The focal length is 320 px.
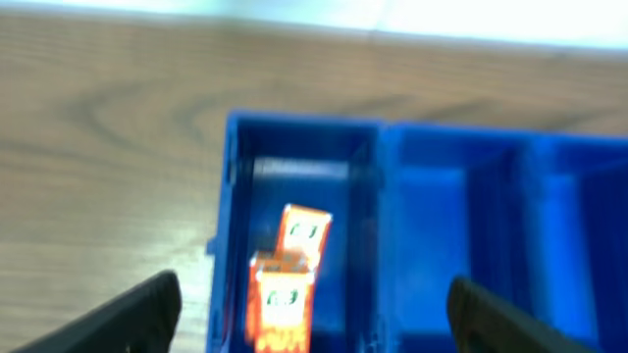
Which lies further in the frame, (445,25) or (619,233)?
(445,25)

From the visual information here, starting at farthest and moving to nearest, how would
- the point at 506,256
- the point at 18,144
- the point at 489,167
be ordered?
1. the point at 18,144
2. the point at 489,167
3. the point at 506,256

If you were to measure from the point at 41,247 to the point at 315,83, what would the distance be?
0.855 ft

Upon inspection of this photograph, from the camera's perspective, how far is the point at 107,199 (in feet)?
0.842

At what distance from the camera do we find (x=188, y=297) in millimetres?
245

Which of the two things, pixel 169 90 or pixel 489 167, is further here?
pixel 169 90

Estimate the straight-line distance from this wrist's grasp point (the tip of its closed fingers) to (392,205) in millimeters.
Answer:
103

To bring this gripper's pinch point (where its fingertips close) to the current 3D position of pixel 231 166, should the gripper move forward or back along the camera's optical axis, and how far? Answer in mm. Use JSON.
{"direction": "forward", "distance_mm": 89}

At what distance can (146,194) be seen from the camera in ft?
0.852

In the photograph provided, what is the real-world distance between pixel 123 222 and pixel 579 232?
0.377 m

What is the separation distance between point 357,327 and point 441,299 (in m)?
0.087

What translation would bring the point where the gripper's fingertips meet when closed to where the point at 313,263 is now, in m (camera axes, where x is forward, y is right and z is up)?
(0.127, 0.004, -0.025)

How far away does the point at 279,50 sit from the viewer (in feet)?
0.967

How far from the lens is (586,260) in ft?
0.834

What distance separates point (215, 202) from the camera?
0.262m

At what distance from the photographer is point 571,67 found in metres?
0.312

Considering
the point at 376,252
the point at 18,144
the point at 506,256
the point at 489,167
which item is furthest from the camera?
the point at 18,144

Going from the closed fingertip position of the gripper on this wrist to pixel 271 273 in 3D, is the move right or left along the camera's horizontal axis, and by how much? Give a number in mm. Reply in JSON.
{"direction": "left", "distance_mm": 23}

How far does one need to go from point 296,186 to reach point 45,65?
0.807 ft

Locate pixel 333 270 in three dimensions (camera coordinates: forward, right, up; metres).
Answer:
(0.252, 0.021, -0.073)

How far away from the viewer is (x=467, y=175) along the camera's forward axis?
0.272m

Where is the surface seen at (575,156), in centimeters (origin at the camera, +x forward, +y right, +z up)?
(22.4, 19.1, 1.5)

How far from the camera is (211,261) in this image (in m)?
0.252

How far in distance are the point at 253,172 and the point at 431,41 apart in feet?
0.702

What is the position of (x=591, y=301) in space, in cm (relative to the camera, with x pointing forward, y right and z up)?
(24.7, 22.2, -9.7)

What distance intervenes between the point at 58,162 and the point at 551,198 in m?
0.418
